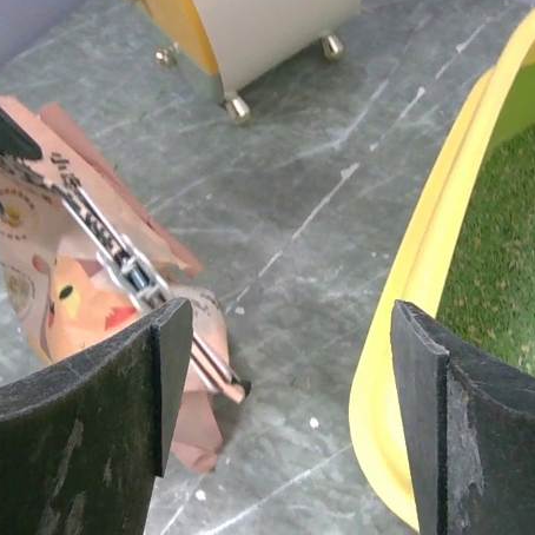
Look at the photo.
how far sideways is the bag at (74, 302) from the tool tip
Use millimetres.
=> left 148 mm
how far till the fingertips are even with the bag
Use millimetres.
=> 105 mm
